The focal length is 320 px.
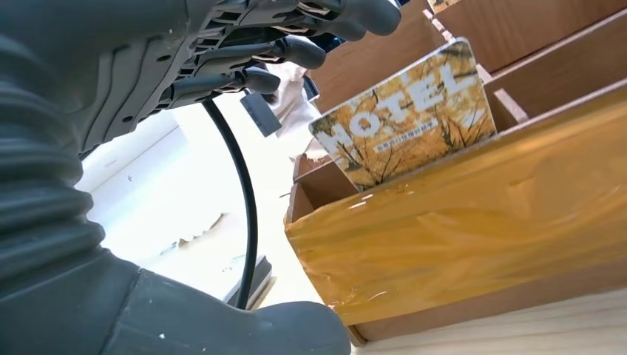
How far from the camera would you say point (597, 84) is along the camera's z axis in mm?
116

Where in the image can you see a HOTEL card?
(407, 115)
